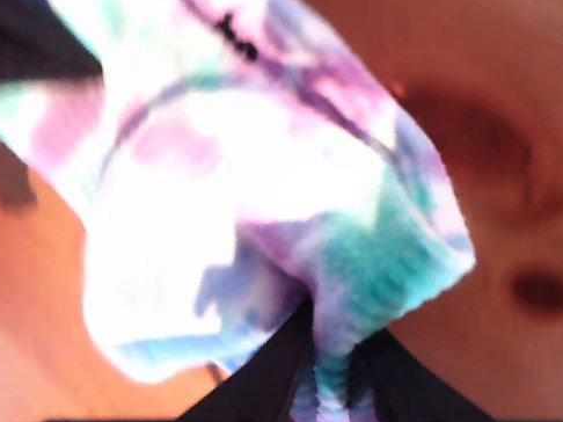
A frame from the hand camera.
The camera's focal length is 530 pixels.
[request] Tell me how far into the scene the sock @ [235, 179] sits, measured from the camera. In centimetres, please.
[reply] roughly 12.5 centimetres
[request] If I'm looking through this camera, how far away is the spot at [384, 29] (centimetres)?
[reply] roughly 12.1 centimetres
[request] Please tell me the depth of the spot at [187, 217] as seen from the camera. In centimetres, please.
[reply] roughly 12.8 centimetres
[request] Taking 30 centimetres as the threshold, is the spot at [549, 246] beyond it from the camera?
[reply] no
